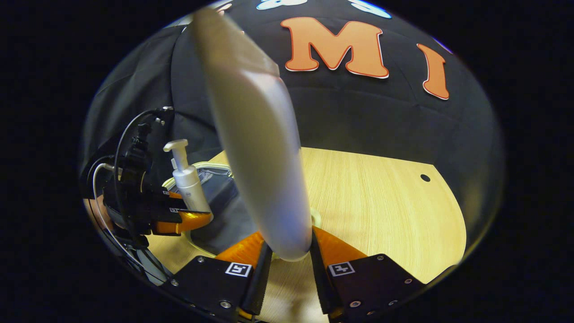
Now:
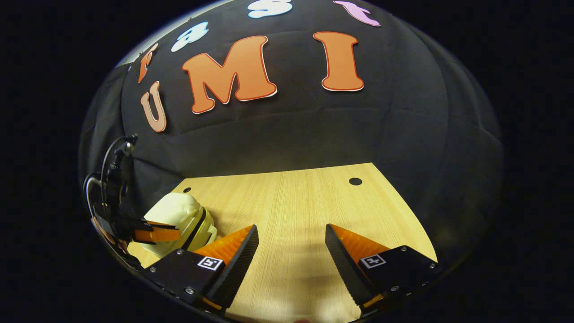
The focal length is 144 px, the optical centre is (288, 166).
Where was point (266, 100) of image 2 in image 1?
[375, 80]
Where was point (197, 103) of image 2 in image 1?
[294, 60]
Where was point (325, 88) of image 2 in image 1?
[425, 89]
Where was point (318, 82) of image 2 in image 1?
[420, 82]
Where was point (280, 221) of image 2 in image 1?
[372, 204]
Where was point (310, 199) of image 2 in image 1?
[394, 187]
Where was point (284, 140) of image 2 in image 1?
[379, 123]
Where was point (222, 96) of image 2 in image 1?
[330, 61]
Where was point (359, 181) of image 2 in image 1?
[428, 178]
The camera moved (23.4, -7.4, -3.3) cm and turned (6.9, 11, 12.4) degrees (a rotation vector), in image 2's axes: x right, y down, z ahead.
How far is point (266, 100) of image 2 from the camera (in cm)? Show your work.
Same point in image 1: (375, 80)
Lens distortion: too large to triangulate
Depth by eye ≈ 45.8 cm
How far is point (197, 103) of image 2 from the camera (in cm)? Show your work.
Same point in image 1: (294, 60)
Lens distortion: too large to triangulate
Depth by eye ≈ 44.7 cm
